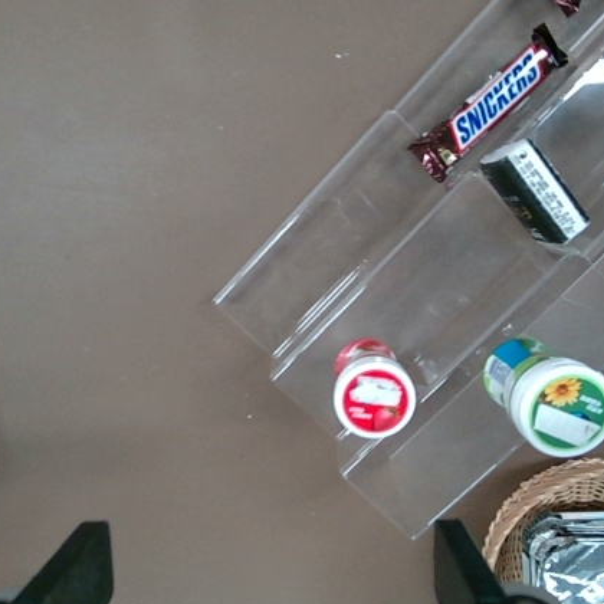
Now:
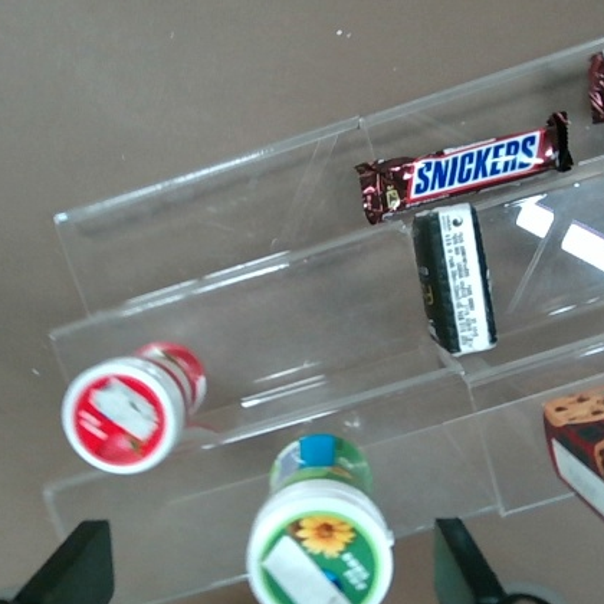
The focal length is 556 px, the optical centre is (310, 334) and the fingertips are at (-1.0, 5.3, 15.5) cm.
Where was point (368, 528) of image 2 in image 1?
[587, 374]
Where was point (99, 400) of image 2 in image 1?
[357, 395]
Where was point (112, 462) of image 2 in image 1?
[384, 430]
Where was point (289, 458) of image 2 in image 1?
[495, 367]
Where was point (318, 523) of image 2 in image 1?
[555, 387]
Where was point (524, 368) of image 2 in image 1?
out of view
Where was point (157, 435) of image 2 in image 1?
[404, 397]
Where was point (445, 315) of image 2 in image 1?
[544, 221]
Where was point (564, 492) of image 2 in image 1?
out of view
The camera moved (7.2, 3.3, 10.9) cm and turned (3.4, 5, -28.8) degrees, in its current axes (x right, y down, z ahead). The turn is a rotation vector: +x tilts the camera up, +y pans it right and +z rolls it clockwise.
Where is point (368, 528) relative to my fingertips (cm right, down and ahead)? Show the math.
Same point in image 1: (587, 374)
Lens distortion: small
With the camera's turn undone = (587, 374) rotated by (-3.4, -5, 28.8) degrees = (474, 518)
Disparity in x = 474 − 368 = 106 px
Pixels from centre = 474 − 310 = 164 px
Depth = (focal length × move right − pixels from centre × move ahead) ÷ disparity = (556 × 7.2 − 164 × 10.9) ÷ 106 = (4003.2 − 1787.6) ÷ 106 = 2215.6 ÷ 106 = 20.9 cm
Right of the camera = (x − centre x) × depth ÷ focal length = (368 − 310) × 20.9 ÷ 556 = 2.2 cm
Down from the camera = (y − centre y) × depth ÷ focal length = (528 − 334) × 20.9 ÷ 556 = 7.3 cm
Offset = (right, down, depth) − fingertips = (2.2, 7.3, 20.9) − (-1.0, 5.3, 15.5) = (3.2, 2.0, 5.4) cm
Between the fingers? no
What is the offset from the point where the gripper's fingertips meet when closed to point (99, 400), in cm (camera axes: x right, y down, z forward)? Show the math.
Same point in image 1: (357, 395)
Lens distortion: small
With the camera's turn undone = (357, 395) rotated by (-3.4, -5, 28.8) degrees = (267, 431)
Disparity in x = 267 − 99 = 168 px
Pixels from centre = 267 − 310 = -43 px
Depth = (focal length × move right − pixels from centre × move ahead) ÷ disparity = (556 × 7.2 − (-43) × 10.9) ÷ 168 = (4003.2 − (-468.7)) ÷ 168 = 4471.9 ÷ 168 = 26.6 cm
Right of the camera = (x − centre x) × depth ÷ focal length = (99 − 310) × 26.6 ÷ 556 = -10.1 cm
Down from the camera = (y − centre y) × depth ÷ focal length = (400 − 334) × 26.6 ÷ 556 = 3.2 cm
Offset = (right, down, depth) − fingertips = (-10.1, 3.2, 26.6) − (-1.0, 5.3, 15.5) = (-9.1, -2.1, 11.1) cm
Between the fingers? no
